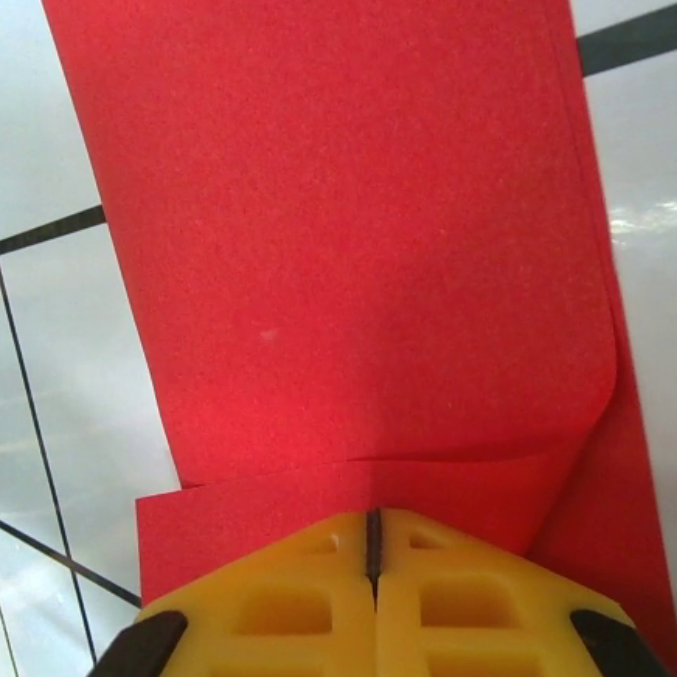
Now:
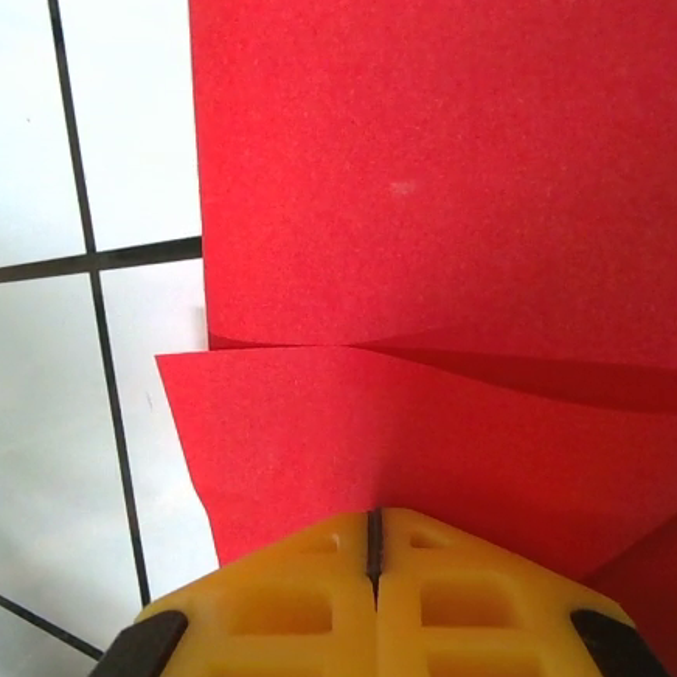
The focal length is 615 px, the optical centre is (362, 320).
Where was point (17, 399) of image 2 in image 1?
[101, 369]
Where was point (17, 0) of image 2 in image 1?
out of view
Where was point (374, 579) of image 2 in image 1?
on the gripper
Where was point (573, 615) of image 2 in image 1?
on the gripper
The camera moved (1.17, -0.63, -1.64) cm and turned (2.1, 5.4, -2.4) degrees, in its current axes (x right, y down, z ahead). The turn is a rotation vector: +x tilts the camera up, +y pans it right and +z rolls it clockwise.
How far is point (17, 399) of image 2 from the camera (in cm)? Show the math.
Match in image 1: (101, 369)
Lens distortion: small
With the camera's turn undone = (101, 369) rotated by (-2.1, -5.4, 2.4) degrees = (26, 382)
Parallax in y = 382 - 399 = -17 px
Pixels from centre = 382 - 320 = 62 px
Depth = (focal length * move down - pixels from centre * move ahead) / parallax = (615 * (-0.63) - 62 * (-1.64)) / (-17) = (-387.45 - (-101.68)) / (-17) = -285.77 / (-17) = 16.8 cm
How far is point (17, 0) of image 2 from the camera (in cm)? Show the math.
Match in image 1: out of view, so can't triangulate
Estimated depth: about 13.2 cm
